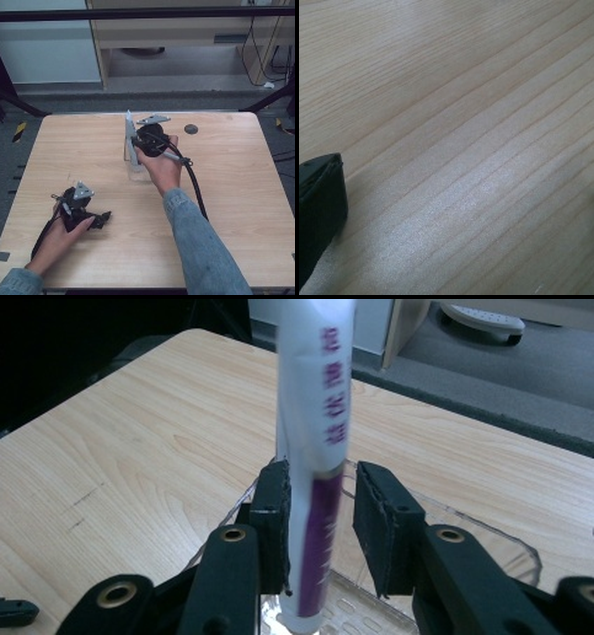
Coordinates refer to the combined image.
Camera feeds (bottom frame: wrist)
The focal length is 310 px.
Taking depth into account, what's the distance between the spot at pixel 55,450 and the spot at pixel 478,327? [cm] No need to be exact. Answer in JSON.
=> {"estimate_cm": 176}
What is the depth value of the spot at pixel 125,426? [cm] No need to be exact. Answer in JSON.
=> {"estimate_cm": 33}
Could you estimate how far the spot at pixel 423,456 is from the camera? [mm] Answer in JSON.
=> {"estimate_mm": 290}
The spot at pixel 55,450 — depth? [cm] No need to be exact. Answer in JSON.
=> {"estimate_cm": 31}
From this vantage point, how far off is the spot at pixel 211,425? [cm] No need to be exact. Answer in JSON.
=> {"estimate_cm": 33}
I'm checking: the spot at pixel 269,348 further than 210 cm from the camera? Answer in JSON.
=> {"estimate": false}
